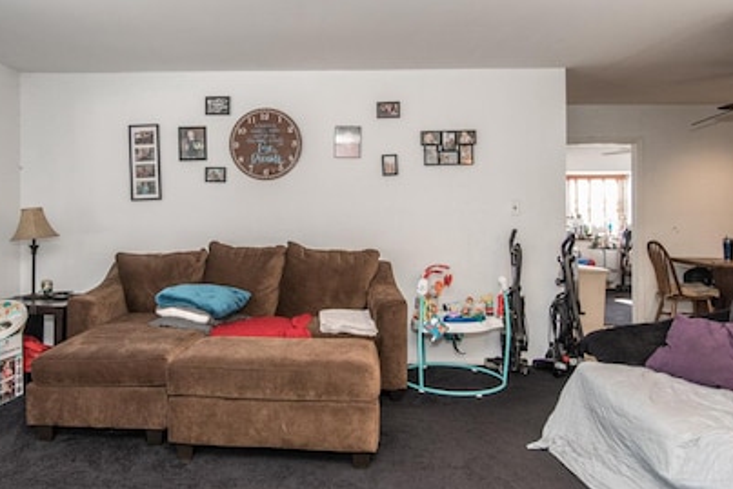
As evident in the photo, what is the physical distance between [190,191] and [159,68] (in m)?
0.98

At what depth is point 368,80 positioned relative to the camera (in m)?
3.89

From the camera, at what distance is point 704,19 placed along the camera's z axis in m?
3.10

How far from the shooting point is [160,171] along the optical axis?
373cm

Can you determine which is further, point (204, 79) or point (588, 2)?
point (204, 79)

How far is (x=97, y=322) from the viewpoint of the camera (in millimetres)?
2876

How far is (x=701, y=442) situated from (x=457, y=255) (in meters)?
2.21

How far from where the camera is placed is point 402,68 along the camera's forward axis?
3.85 m

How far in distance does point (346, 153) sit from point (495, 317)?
1616 mm

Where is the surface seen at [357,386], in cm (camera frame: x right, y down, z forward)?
(-6, 65, 236)

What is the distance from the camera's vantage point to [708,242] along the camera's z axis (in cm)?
575

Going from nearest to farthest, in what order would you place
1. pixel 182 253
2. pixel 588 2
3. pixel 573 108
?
pixel 588 2 < pixel 182 253 < pixel 573 108

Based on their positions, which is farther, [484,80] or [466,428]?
[484,80]

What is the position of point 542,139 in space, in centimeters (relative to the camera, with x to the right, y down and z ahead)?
(134, -84, 407)

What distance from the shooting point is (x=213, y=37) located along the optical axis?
2.95m

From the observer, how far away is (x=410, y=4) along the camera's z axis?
2626mm

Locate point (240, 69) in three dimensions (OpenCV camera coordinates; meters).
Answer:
(-0.99, -1.37, 3.71)

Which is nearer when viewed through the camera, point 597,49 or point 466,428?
point 466,428

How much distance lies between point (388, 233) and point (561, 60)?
5.87ft

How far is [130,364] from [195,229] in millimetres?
1629

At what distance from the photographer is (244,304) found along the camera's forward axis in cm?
327

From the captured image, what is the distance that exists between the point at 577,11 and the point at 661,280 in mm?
3416

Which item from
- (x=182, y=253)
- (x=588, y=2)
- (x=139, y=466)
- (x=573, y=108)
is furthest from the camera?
(x=573, y=108)
